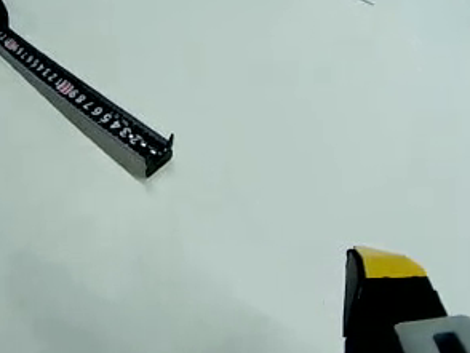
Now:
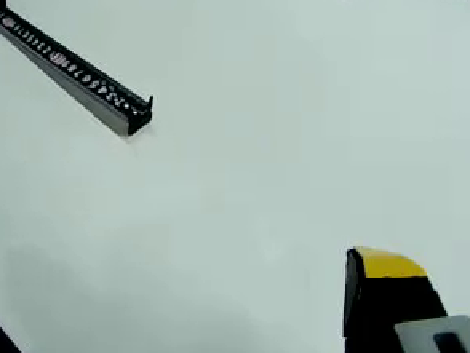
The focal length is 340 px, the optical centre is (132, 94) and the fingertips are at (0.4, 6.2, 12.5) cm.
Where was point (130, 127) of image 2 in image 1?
[147, 168]
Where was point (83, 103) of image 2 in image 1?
[95, 139]
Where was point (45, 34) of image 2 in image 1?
[51, 59]
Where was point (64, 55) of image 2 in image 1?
[72, 83]
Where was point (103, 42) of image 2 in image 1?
[113, 67]
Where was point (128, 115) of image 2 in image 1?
[145, 155]
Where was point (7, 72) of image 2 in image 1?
[10, 101]
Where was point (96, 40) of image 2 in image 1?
[107, 66]
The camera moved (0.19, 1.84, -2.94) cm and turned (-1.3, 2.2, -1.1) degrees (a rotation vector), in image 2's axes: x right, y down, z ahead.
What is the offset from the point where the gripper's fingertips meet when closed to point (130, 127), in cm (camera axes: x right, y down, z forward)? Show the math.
Match in image 1: (147, 168)
Lens distortion: small
Without the rotation = (147, 168) rotated by (1.3, -2.2, 1.1) degrees = (133, 160)
Parallax in y = 160 − 127 = 33 px
Pixels from centre = 160 − 94 = 66 px
Depth = (focal length × move down − pixels from centre × move ahead) / parallax = (340 × 1.84 − 66 × (-2.94)) / 33 = (625.6 − (-194.04)) / 33 = 819.64 / 33 = 24.8 cm
Right of the camera = (x − centre x) × depth / focal length = (130 − 132) × 24.8 / 340 = -0.1 cm
Down from the camera = (y − centre y) × depth / focal length = (127 − 94) × 24.8 / 340 = 2.4 cm
From the fingertips = (right, down, depth) − fingertips = (-0.1, 2.4, 24.8) − (0.4, 6.2, 12.5) = (-0.5, -3.8, 12.3) cm
Would the fingertips close on that exact spot? no
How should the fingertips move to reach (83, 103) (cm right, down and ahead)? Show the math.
Match in image 1: (95, 139)
Lens distortion: small
Without the rotation = (95, 139) rotated by (1.3, -2.2, 1.1) degrees = (81, 131)
Parallax in y = 131 − 103 = 28 px
Pixels from centre = 131 − 94 = 37 px
Depth = (focal length × move down − pixels from centre × move ahead) / parallax = (340 × 1.84 − 37 × (-2.94)) / 28 = (625.6 − (-108.78)) / 28 = 734.38 / 28 = 26.2 cm
Right of the camera = (x − centre x) × depth / focal length = (83 − 132) × 26.2 / 340 = -3.8 cm
Down from the camera = (y − centre y) × depth / focal length = (103 − 94) × 26.2 / 340 = 0.7 cm
From the fingertips = (right, down, depth) − fingertips = (-3.8, 0.7, 26.2) − (0.4, 6.2, 12.5) = (-4.2, -5.5, 13.7) cm
Would the fingertips close on that exact spot? no
